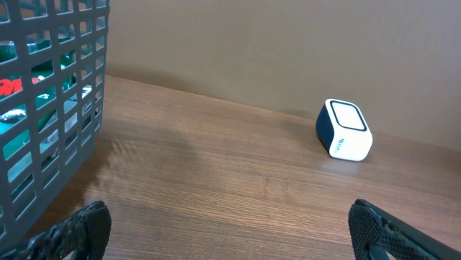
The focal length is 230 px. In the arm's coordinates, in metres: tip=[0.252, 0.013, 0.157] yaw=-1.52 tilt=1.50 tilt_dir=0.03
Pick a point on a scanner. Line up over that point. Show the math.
Scanner: at (344, 130)
Going straight down, the gripper lands: below the picture
Error right in the picture ≈ 0.263 m
Error up in the picture ≈ 0.344 m
Picture right, in the arm's axes = (cos(yaw), sin(yaw)) = (cos(-1.52), sin(-1.52)) = (0.051, -0.999)
Picture up, in the arm's axes = (-sin(yaw), cos(yaw)) = (0.999, 0.051)
Move = error right · picture right + error up · picture up = 0.263 · (0.051, -0.999) + 0.344 · (0.999, 0.051) = (0.357, -0.245) m
Goal = tip + move = (0.252, 0.013) + (0.357, -0.245) = (0.609, -0.232) m
Distance to move = √(0.357² + (-0.245)²) = 0.433 m
Lined up already (within 0.02 m)? 0.433 ≥ 0.02, so no
